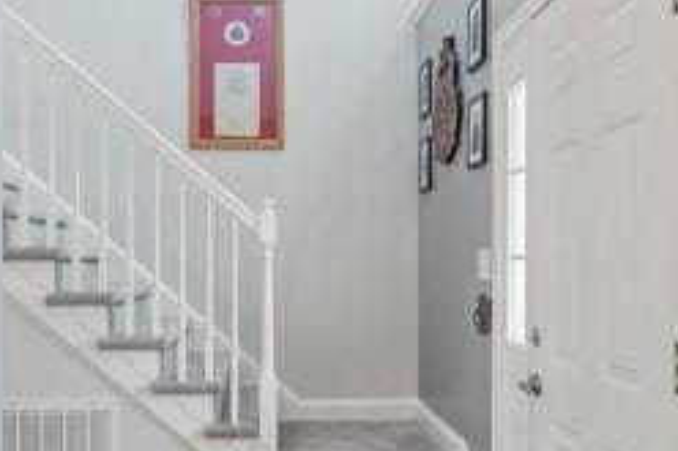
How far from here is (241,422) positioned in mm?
3880

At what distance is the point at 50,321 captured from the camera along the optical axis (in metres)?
3.77

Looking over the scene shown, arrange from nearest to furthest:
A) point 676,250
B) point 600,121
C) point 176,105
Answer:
point 676,250
point 600,121
point 176,105

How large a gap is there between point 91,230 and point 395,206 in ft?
5.53

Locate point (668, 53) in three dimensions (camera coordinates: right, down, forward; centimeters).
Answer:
(67, -35, 202)

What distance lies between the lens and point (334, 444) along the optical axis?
435 centimetres

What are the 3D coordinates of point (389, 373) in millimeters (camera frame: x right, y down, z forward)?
(268, 805, 5116)

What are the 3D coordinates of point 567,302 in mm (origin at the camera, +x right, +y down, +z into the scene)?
(621, 214, 2634)

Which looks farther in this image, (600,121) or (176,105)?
(176,105)

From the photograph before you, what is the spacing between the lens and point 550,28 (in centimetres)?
279

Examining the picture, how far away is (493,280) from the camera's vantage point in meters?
3.40

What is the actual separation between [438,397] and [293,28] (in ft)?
6.86

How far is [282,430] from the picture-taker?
15.3 feet

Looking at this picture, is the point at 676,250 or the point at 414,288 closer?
the point at 676,250

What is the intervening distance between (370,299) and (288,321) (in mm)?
461

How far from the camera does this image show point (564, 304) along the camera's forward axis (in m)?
2.65

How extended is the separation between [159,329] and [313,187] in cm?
128

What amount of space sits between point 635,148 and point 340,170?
9.93 feet

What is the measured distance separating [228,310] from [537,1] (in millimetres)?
2475

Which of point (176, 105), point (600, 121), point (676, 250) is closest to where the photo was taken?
point (676, 250)

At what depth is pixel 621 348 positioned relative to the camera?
2.25 m

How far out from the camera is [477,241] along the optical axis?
3.78 metres
